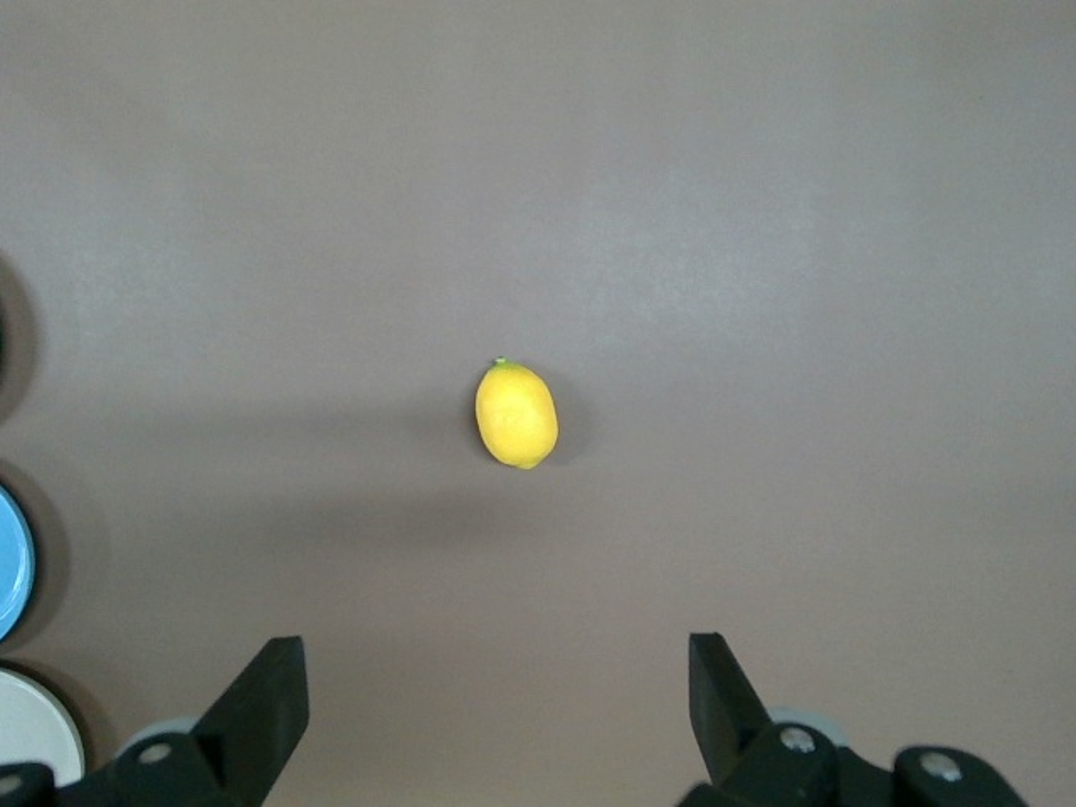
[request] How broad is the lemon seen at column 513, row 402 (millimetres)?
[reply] 64
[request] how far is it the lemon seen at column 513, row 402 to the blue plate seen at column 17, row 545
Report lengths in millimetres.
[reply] 474
